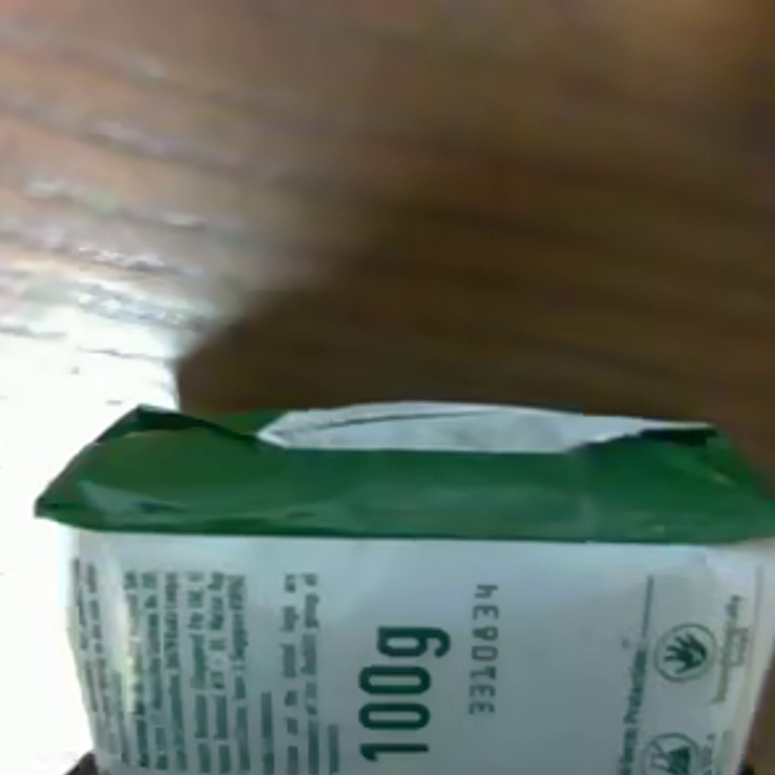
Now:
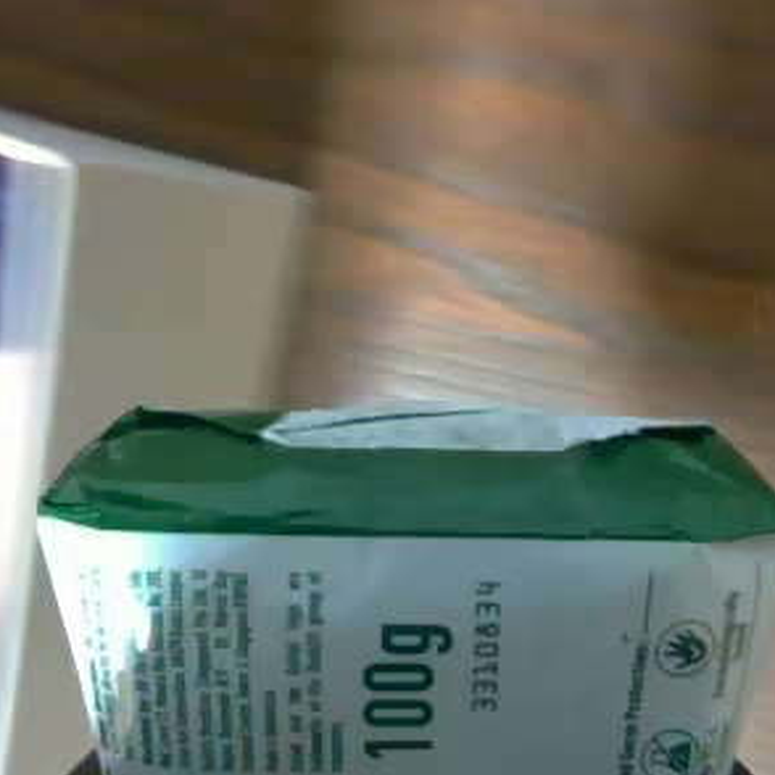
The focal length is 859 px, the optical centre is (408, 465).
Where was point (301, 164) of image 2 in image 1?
out of view
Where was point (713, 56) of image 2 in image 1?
out of view
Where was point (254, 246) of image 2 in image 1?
out of view
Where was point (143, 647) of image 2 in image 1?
moved
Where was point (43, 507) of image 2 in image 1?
on the gripper
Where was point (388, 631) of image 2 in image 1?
moved
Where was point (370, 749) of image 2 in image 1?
moved
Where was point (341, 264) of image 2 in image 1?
out of view
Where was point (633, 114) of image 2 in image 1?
out of view
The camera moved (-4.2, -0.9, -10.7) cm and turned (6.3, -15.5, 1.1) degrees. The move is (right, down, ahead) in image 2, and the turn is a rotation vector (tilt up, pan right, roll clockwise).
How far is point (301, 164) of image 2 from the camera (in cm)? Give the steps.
Same point in image 1: out of view, so can't triangulate
Depth ≈ 19.3 cm
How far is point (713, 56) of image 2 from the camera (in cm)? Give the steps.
Same point in image 1: out of view, so can't triangulate
Depth ≈ 16.7 cm
